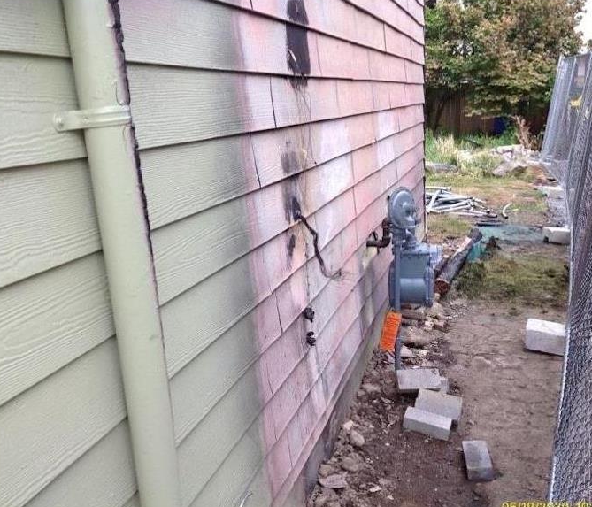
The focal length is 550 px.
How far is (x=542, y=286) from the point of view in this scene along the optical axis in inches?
220

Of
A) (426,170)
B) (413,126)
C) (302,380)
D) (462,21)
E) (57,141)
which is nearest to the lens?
(57,141)

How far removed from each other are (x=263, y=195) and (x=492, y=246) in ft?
17.4

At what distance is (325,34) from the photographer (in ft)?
9.37

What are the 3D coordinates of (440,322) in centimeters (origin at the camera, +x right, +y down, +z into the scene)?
(128, 61, 485)

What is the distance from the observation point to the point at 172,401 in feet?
5.04

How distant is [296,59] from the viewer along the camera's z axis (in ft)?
8.11

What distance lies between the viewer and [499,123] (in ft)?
60.2

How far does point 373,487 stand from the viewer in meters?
2.86

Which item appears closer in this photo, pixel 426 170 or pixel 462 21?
pixel 426 170

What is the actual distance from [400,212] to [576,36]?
17.6 m

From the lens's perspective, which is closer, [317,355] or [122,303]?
[122,303]

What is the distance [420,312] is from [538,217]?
15.4 ft

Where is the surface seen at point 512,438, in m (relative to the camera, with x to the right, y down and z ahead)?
(1.29, 1.10, 3.26)

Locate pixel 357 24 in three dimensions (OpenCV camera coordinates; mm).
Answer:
(386, -1448, 3463)

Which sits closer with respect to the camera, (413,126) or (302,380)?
(302,380)

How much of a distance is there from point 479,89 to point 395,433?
1701cm

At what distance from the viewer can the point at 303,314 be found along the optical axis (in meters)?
2.58

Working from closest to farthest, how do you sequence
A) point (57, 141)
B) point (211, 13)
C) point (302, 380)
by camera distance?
point (57, 141)
point (211, 13)
point (302, 380)

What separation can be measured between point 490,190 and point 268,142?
9.51 metres

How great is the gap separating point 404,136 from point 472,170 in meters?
7.88

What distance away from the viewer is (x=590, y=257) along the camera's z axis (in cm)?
256

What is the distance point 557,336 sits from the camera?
421 cm
